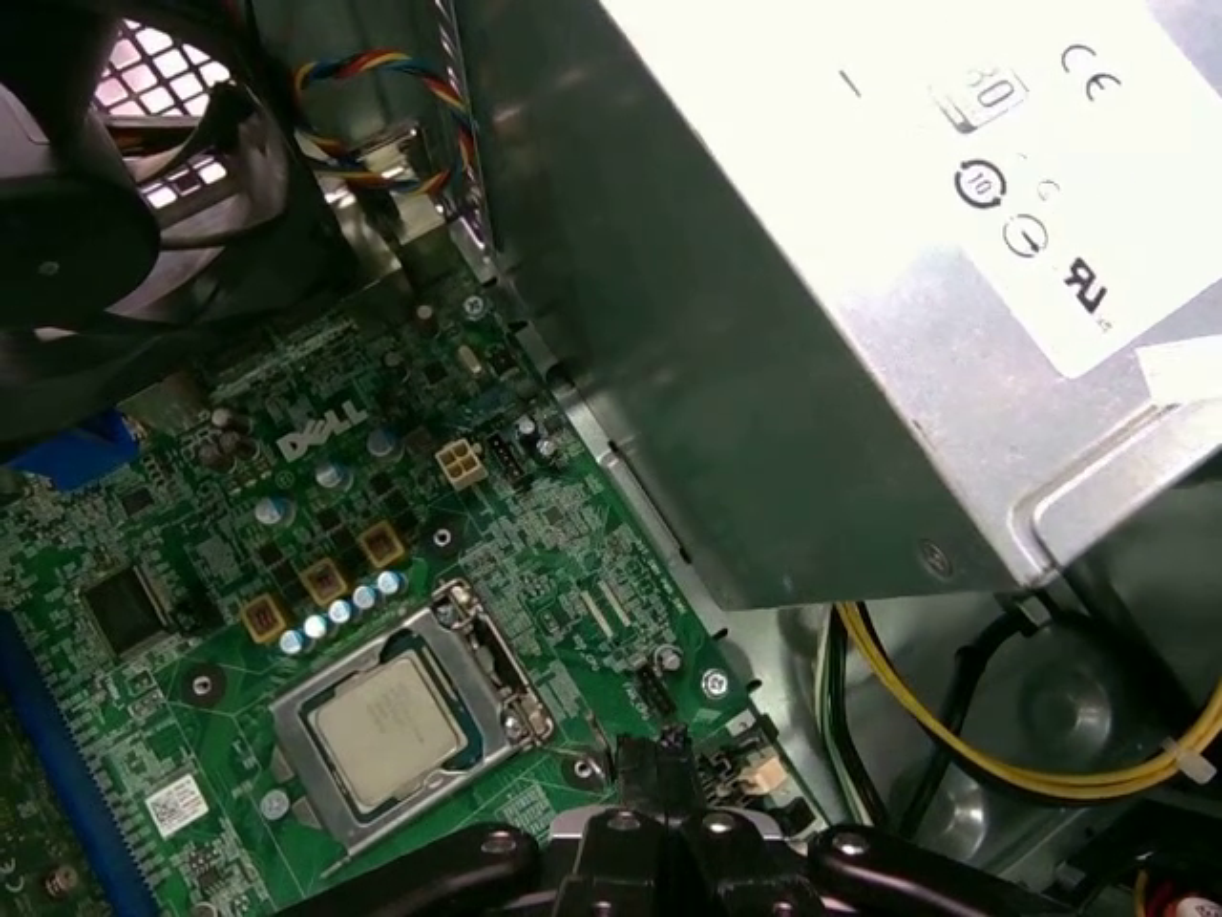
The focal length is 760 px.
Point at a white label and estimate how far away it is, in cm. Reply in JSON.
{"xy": [180, 803], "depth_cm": 19.7}
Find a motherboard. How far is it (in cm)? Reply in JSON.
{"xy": [363, 619], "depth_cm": 21.0}
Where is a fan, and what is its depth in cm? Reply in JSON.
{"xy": [121, 285], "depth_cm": 13.9}
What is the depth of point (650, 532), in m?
0.226
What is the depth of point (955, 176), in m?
0.090
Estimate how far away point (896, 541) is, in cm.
10.2
